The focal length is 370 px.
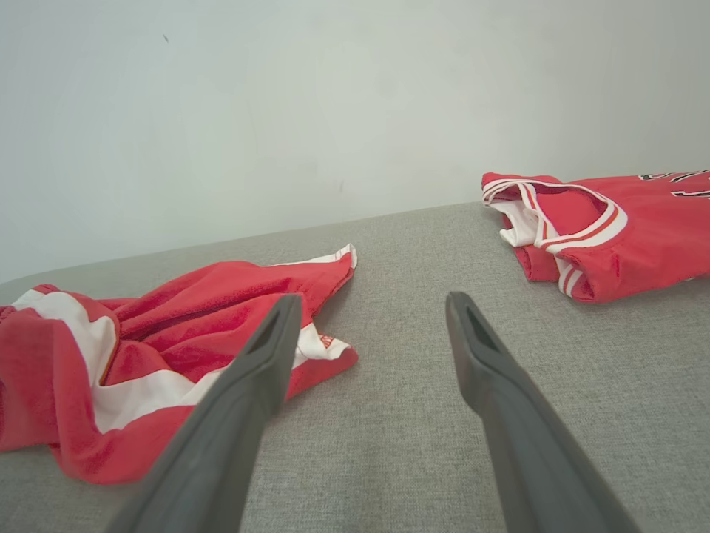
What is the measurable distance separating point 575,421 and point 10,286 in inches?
27.60

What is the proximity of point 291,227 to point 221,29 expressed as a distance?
284mm

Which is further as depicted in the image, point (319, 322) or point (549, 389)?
point (319, 322)

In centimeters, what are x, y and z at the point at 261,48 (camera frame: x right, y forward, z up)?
(-12.5, 51.3, 29.4)

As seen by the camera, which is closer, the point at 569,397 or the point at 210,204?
the point at 569,397

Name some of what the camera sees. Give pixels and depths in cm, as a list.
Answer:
- garment (156, 349): 23.3 cm
- jersey (660, 222): 22.9 cm

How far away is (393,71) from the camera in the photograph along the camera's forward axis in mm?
501

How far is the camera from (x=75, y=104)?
0.584 m

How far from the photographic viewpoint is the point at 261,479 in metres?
0.172

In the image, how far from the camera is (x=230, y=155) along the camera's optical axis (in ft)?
1.925

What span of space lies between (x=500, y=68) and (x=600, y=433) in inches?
18.97

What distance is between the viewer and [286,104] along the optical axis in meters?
0.541

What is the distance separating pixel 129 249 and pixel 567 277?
2.378 ft

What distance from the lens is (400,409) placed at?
7.29 inches

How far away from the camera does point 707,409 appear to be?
5.72 inches

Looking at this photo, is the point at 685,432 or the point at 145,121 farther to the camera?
the point at 145,121

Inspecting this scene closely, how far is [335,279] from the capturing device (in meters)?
0.263

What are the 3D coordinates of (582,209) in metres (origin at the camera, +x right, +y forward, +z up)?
(0.175, 0.264, 0.044)
